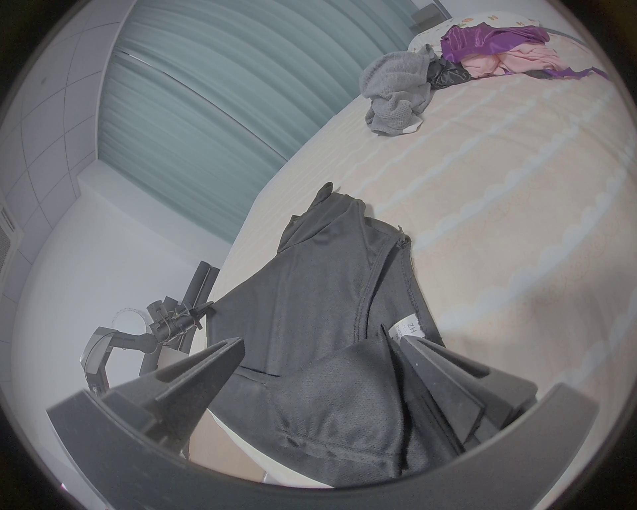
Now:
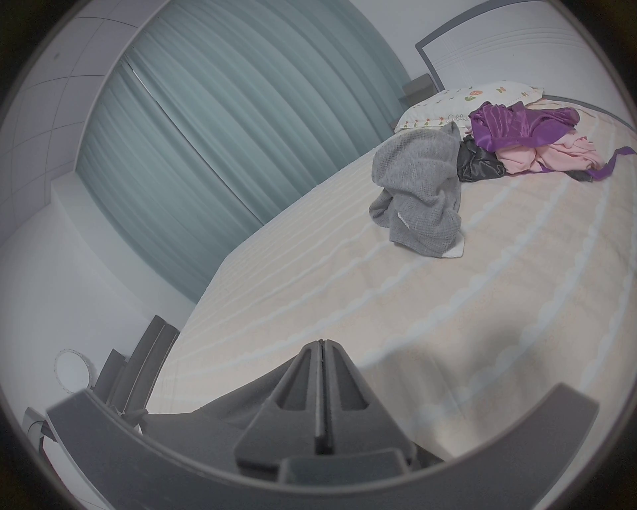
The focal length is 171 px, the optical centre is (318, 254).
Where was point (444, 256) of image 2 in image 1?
[404, 132]
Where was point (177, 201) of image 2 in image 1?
[206, 155]
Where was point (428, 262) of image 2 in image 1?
[395, 138]
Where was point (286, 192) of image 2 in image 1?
[307, 127]
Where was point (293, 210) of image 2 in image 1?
[313, 140]
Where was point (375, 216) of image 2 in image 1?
[369, 122]
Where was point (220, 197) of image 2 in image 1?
[245, 142]
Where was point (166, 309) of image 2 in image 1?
[211, 255]
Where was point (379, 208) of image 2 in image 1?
[371, 116]
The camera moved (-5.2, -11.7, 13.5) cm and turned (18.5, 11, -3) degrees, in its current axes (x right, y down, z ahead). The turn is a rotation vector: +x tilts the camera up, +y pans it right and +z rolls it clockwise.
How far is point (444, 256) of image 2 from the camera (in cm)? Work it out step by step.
Same point in image 1: (404, 132)
Lens distortion: too large to triangulate
Estimated depth: about 18.3 cm
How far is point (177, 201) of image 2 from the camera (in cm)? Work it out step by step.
Same point in image 1: (206, 155)
Lens distortion: too large to triangulate
Estimated depth: about 131.6 cm
